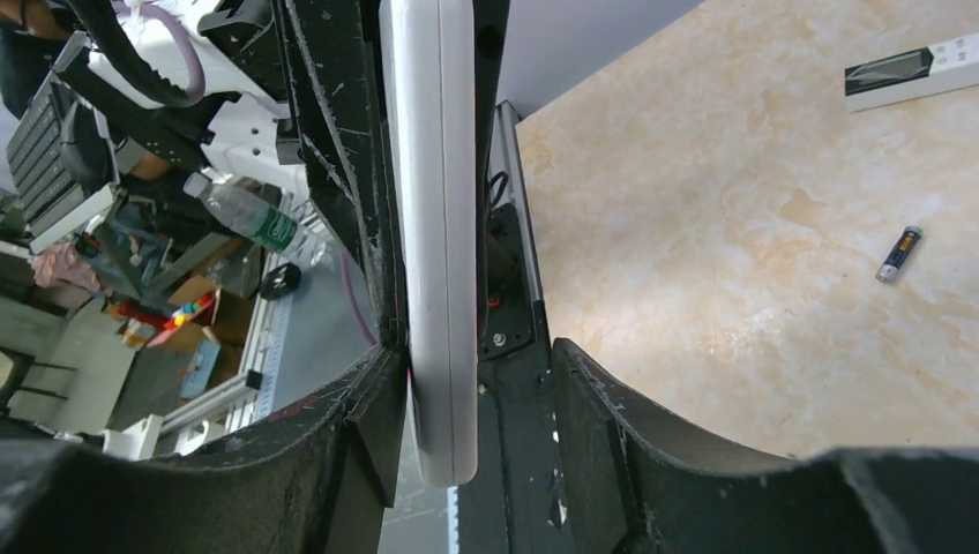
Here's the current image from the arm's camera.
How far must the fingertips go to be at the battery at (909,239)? Approximately 0.349m
